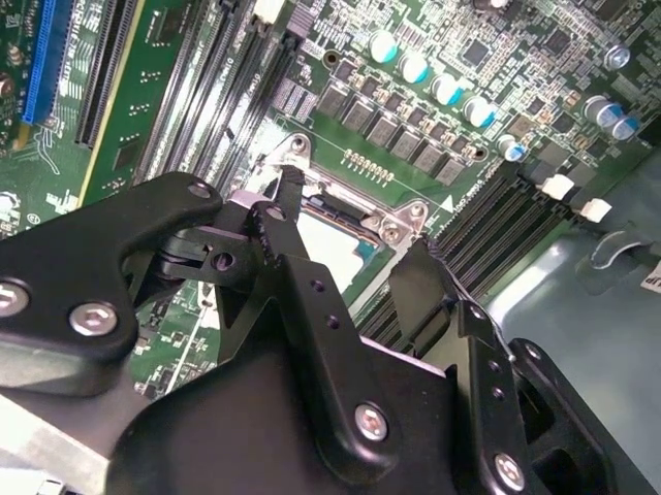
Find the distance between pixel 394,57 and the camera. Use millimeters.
136
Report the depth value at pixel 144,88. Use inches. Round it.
5
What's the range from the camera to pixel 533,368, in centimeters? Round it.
11
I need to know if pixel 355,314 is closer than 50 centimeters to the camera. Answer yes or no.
yes
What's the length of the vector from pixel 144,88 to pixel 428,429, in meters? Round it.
0.12
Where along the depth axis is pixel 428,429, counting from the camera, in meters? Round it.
0.07
